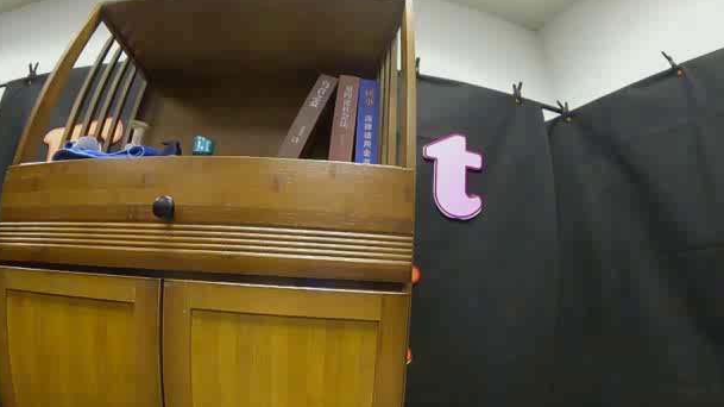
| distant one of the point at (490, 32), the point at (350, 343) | the point at (490, 32) |
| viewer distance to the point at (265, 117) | 89.1 centimetres |
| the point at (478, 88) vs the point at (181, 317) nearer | the point at (181, 317) |
